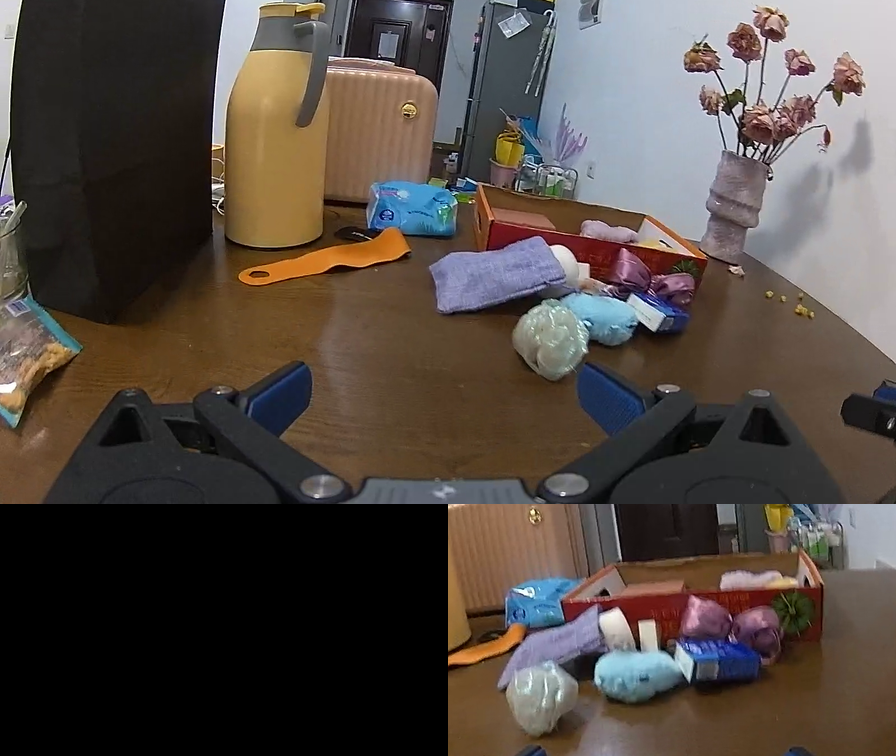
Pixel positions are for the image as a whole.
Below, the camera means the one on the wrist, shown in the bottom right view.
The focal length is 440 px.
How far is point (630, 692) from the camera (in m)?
0.412
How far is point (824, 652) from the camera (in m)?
0.483
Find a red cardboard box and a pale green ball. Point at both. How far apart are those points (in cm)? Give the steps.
Red cardboard box: pixel (646, 606), depth ~ 52.9 cm
Pale green ball: pixel (540, 695), depth ~ 37.5 cm
Difference across the image ~ 12.8 cm
Depth difference = 52.9 - 37.5 = 15.4 cm
Straight-line distance = sqrt(difference across the image**2 + depth difference**2) = sqrt(12.8**2 + 15.4**2) = 20.0 cm
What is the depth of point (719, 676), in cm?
42.2
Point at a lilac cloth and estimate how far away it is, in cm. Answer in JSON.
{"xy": [553, 645], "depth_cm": 49.1}
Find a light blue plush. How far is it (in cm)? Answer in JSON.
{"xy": [636, 674], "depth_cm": 41.2}
